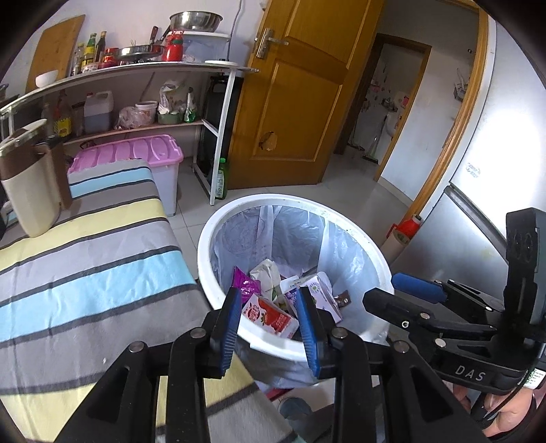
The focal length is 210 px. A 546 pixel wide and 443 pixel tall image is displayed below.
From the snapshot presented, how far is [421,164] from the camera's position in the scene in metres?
1.753

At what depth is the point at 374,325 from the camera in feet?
0.597

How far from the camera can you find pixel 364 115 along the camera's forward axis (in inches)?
98.84

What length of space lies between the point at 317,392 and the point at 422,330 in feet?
2.093

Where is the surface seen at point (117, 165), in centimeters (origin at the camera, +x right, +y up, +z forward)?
(-27.9, 13.4, 29.0)

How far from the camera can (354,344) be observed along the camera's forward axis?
0.224ft

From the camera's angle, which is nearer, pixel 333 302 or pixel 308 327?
pixel 308 327

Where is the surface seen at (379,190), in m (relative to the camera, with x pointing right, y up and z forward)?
(1.229, 0.542, 2.099)

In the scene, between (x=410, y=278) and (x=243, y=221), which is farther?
(x=243, y=221)

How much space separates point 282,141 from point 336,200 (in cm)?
65.1

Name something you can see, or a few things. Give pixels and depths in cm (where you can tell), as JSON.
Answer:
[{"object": "pink-lidded storage box", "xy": [137, 154], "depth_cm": 71.3}, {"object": "table", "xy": [85, 256]}, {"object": "wooden door", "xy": [293, 102], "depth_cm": 101.8}, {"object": "beige kettle", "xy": [27, 191]}, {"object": "white trash bin", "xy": [290, 204], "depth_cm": 32.7}, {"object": "shelf rack", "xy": [218, 130]}]

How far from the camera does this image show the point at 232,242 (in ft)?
0.963

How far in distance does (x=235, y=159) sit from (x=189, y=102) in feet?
1.404

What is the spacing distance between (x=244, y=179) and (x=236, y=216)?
1.017 metres

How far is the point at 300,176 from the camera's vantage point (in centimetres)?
147.6

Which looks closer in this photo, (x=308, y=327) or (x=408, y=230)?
(x=308, y=327)

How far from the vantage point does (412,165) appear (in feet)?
6.072

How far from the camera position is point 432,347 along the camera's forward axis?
0.235 ft
